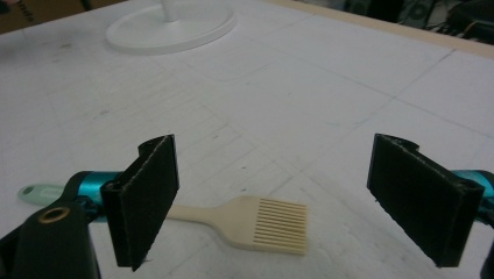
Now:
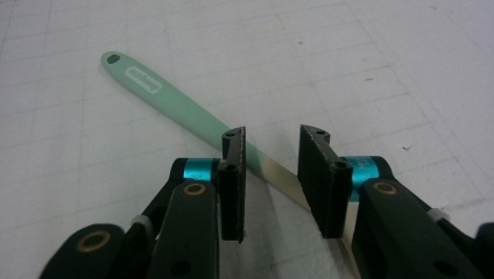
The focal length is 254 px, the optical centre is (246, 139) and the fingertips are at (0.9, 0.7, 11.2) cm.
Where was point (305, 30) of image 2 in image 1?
[170, 123]
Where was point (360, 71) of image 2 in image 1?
[209, 134]
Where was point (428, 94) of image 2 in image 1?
[252, 132]
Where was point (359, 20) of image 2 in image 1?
[204, 105]
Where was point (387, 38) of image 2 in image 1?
[223, 110]
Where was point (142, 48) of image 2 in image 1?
[53, 174]
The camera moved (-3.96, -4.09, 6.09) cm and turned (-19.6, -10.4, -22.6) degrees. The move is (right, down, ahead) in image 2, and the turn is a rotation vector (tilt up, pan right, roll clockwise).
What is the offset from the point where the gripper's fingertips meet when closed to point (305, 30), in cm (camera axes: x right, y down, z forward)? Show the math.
Match in image 1: (170, 123)
Lens distortion: small
Without the rotation = (170, 123) rotated by (19.6, 10.4, 22.6) degrees = (243, 13)
Parallax in x = 243 - 305 = -62 px
Pixels from centre = 243 - 246 = -3 px
Depth = (focal length * move right - pixels from centre * move ahead) / parallax = (254 * (-3.96) - (-3) * 6.09) / (-62) = (-1005.84 - (-18.27)) / (-62) = -987.57 / (-62) = 15.9 cm
Right of the camera = (x - centre x) * depth / focal length = (305 - 246) * 15.9 / 254 = 3.7 cm
Down from the camera = (y - centre y) * depth / focal length = (30 - 139) * 15.9 / 254 = -6.8 cm
From the fingertips = (right, down, depth) - fingertips = (3.7, -6.8, 15.9) - (0.9, 0.7, 11.2) = (2.8, -7.5, 4.7) cm
Between the fingers? no
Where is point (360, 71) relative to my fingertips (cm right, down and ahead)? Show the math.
Match in image 1: (209, 134)
Lens distortion: small
Without the rotation = (209, 134) rotated by (19.6, 10.4, 22.6) degrees = (277, 40)
Parallax in x = 277 - 360 = -83 px
Pixels from centre = 277 - 246 = 31 px
Depth = (focal length * move right - pixels from centre * move ahead) / parallax = (254 * (-3.96) - 31 * 6.09) / (-83) = (-1005.84 - 188.79) / (-83) = -1194.63 / (-83) = 14.4 cm
Right of the camera = (x - centre x) * depth / focal length = (360 - 246) * 14.4 / 254 = 6.5 cm
Down from the camera = (y - centre y) * depth / focal length = (71 - 139) * 14.4 / 254 = -3.9 cm
From the fingertips = (right, down, depth) - fingertips = (6.5, -3.9, 14.4) - (0.9, 0.7, 11.2) = (5.6, -4.6, 3.2) cm
Between the fingers? no
